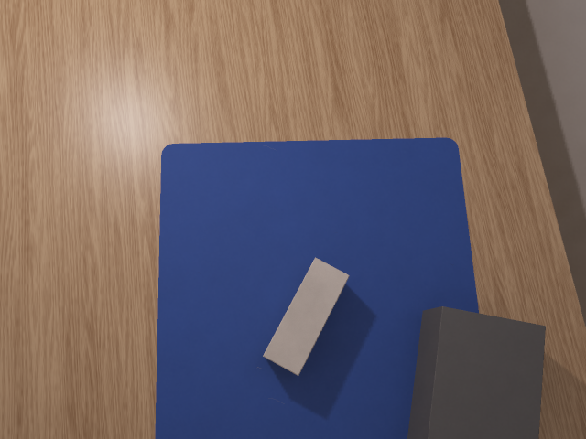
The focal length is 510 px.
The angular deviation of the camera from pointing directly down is 14 degrees.
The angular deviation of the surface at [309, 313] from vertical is 90 degrees.
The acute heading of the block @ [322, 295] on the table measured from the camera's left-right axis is 62 degrees.
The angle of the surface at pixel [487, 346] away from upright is 90 degrees.
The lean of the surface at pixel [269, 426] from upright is 90 degrees.
